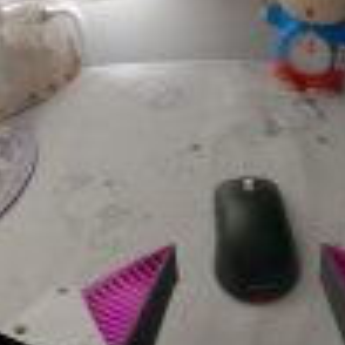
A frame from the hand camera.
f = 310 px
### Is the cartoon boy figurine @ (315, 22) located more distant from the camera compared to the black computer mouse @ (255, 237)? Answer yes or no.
yes

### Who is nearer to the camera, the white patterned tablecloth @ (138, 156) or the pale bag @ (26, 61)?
The closer one is the white patterned tablecloth.

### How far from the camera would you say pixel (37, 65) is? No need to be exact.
Its depth is about 458mm.

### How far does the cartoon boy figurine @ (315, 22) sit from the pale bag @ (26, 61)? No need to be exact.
Around 441mm.

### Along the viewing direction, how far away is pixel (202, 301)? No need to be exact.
Depth: 229mm.

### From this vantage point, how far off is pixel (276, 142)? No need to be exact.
It's about 347mm away.

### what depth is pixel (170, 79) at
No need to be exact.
About 488mm from the camera.

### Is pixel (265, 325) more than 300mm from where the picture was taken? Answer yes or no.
no

